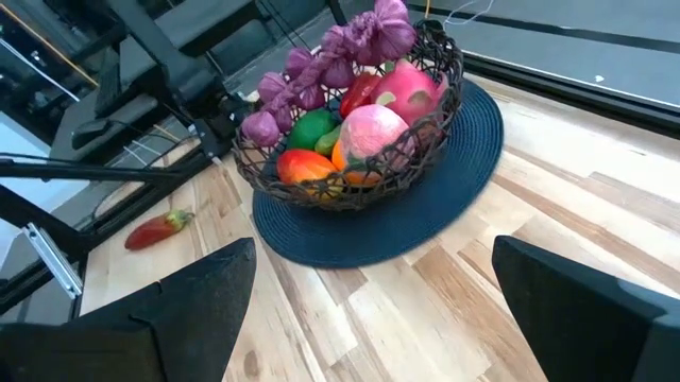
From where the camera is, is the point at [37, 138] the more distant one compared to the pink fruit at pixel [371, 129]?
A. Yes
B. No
A
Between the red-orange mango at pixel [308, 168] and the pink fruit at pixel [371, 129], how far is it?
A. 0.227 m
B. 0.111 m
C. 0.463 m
B
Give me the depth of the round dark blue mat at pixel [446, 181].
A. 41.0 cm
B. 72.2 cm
A
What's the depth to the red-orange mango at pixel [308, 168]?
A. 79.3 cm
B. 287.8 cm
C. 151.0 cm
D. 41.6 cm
D
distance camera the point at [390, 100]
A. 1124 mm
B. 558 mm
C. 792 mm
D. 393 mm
D
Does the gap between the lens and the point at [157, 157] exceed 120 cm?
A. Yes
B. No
B
